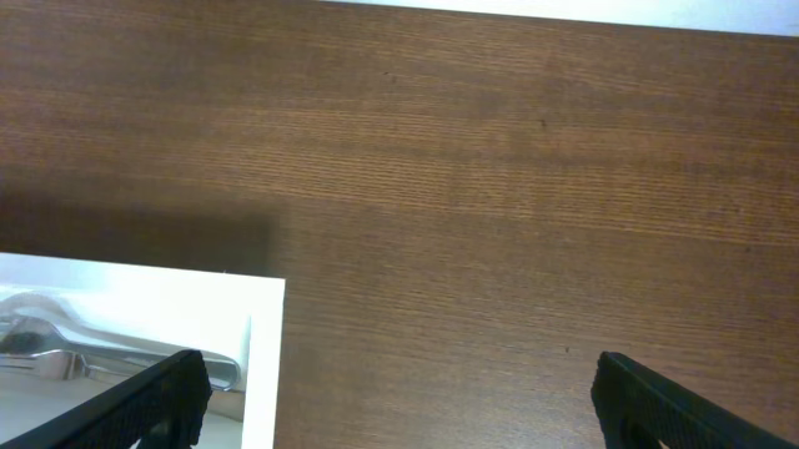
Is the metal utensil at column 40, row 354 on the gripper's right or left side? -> Left
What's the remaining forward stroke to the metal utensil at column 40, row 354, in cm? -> 15 centimetres
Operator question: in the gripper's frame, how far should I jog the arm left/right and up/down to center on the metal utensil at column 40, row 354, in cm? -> Left 25 centimetres; down 13 centimetres
